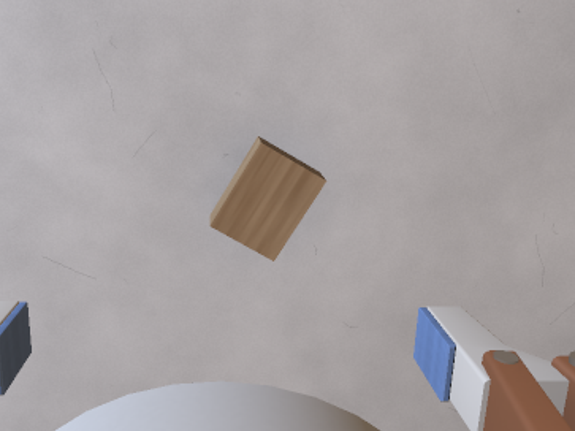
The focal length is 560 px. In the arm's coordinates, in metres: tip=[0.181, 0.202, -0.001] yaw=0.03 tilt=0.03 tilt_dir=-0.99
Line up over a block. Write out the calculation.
Block: pixel (266, 198)
Going straight down, the gripper lands at: (220, 223)
Gap right in the picture ≈ 0.017 m
Gap up in the picture ≈ 0.014 m
Picture right, in the arm's axes = (cos(yaw), sin(yaw)) = (cos(0.03), sin(0.03)) = (1.000, 0.030)
Picture up, in the arm's axes = (-sin(yaw), cos(yaw)) = (-0.030, 1.000)
Move = gap right × picture right + gap up × picture up = 0.017 × (1.000, 0.030) + 0.014 × (-0.030, 1.000) = (0.017, 0.015) m
Target = tip + move = (0.181, 0.202) + (0.017, 0.015) = (0.198, 0.217) m
Distance to move = √(0.017² + 0.015²) = 0.023 m
Lined up before moving (within 0.02 m)? 0.023 ≥ 0.02, so no
